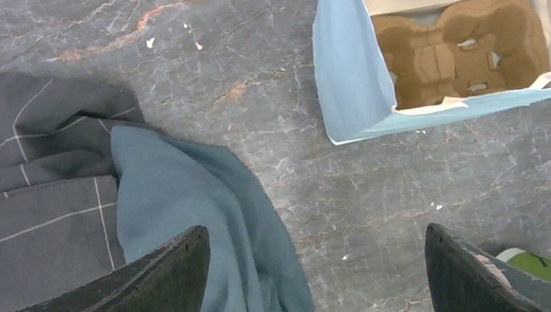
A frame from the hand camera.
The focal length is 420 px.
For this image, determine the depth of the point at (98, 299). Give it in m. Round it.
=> Estimated at 0.09 m.
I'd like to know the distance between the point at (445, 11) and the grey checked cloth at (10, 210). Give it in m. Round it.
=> ~0.41 m
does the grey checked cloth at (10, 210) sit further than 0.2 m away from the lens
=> yes
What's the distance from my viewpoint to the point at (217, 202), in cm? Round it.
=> I'd say 35 cm.
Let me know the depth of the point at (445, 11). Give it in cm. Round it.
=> Estimated at 38 cm.
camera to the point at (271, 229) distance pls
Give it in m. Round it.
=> The camera is 0.41 m from the point at (271, 229).
